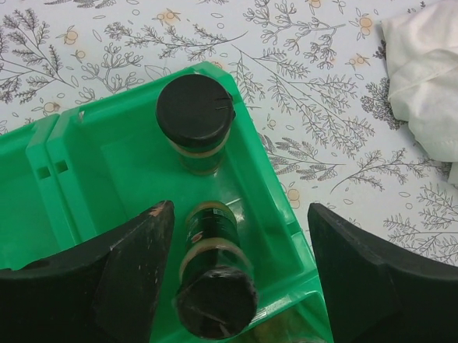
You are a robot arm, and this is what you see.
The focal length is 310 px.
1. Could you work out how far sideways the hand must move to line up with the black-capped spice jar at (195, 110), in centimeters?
2.4 centimeters left
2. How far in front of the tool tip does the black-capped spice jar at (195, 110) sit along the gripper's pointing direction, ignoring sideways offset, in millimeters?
about 45 millimeters
